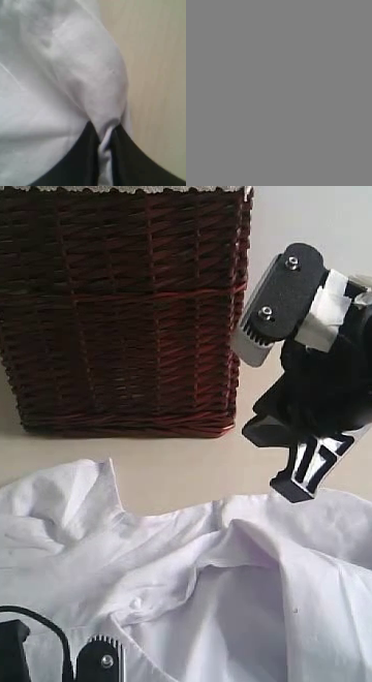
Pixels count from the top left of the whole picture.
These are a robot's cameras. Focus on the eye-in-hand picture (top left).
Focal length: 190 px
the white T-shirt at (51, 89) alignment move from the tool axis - left: 3 cm, up: 2 cm
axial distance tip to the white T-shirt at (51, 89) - 2 cm
